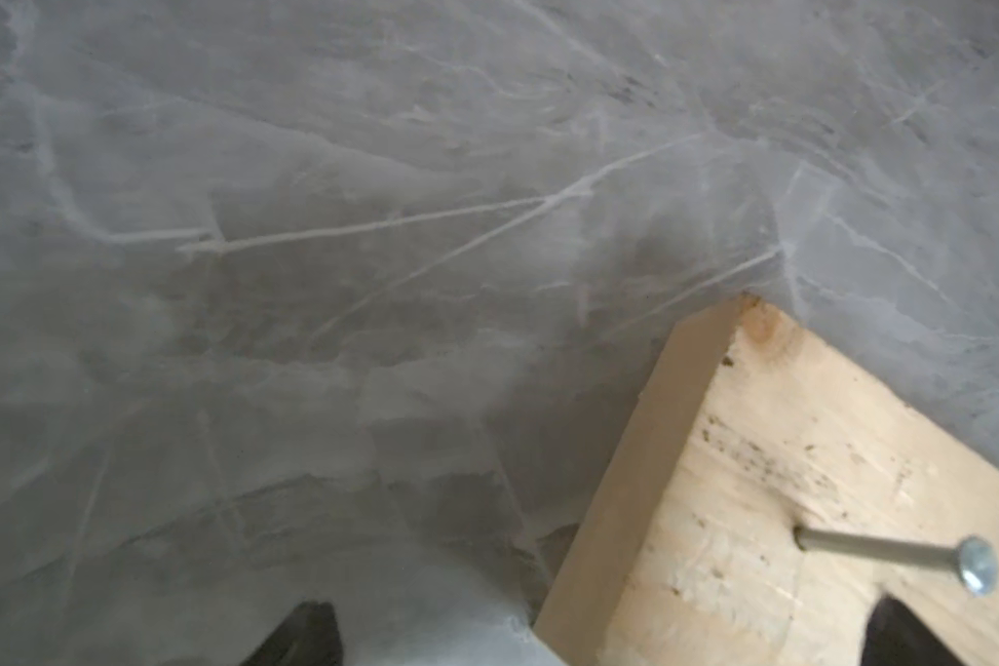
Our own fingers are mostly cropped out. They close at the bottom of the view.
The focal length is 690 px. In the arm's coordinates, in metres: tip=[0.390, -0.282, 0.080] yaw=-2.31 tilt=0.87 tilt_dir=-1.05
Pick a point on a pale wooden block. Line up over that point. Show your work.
Pale wooden block: at (694, 614)
Where the gripper would land: (498, 599)
Offset right in the picture ~ 0.028 m
Offset up in the picture ~ 0.000 m
Picture right, in the arm's axes = (cos(yaw), sin(yaw)) = (cos(-2.31), sin(-2.31)) = (-0.674, -0.739)
Picture up, in the arm's axes = (-sin(yaw), cos(yaw)) = (0.739, -0.674)
Move = offset right * picture right + offset up * picture up = 0.028 * (-0.674, -0.739) + 0.000 * (0.739, -0.674) = (-0.019, -0.021) m
Goal = tip + move = (0.390, -0.282) + (-0.019, -0.021) = (0.371, -0.303) m
Length of the move = sqrt((-0.019)**2 + (-0.021)**2) = 0.028 m
Lined up already (within 0.02 m)? 0.028 >= 0.02, so no
